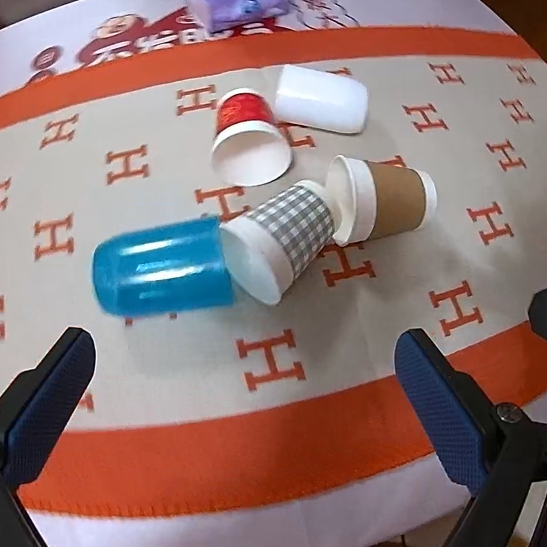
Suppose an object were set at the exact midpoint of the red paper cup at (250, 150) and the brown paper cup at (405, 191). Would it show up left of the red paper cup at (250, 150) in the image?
no
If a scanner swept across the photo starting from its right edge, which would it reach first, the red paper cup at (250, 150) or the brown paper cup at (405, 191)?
the brown paper cup
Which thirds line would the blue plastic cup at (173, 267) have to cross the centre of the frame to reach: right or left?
right
